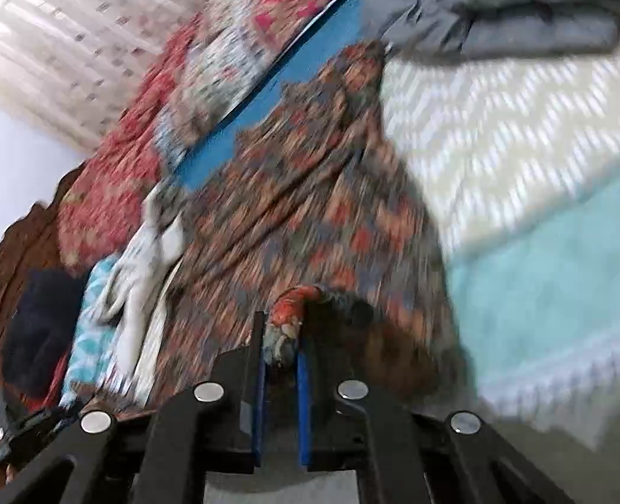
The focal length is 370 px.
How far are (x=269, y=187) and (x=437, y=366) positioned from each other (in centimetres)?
31.0

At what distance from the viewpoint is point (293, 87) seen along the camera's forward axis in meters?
0.503

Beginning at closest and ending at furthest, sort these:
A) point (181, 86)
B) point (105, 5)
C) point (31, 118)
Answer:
point (181, 86)
point (105, 5)
point (31, 118)

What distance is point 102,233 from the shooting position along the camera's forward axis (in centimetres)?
110.9

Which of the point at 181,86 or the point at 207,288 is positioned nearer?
the point at 207,288

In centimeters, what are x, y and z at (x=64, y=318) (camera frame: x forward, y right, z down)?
(96.9, -78.7, 23.4)

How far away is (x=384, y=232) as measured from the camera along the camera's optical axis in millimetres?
257

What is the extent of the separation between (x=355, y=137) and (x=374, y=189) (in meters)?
0.061

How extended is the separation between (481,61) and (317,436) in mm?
290

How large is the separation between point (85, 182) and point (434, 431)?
1.488 metres

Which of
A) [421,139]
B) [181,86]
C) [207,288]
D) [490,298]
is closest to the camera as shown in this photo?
[490,298]

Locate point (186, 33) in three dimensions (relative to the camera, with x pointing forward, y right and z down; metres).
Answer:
(1.073, -0.432, -0.780)

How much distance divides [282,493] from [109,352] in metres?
0.943

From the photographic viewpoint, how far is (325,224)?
321 mm

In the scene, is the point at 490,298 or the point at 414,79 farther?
the point at 414,79

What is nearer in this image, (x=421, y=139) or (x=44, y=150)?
(x=421, y=139)

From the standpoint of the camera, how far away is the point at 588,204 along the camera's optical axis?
0.478 ft

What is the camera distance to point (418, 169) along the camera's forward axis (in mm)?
265

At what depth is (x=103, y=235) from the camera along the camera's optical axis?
3.637 ft

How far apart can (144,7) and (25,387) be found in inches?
56.50

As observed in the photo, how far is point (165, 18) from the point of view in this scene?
1.116 meters

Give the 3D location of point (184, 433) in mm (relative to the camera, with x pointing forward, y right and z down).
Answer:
(64, -24, 37)

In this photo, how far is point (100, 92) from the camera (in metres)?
1.336
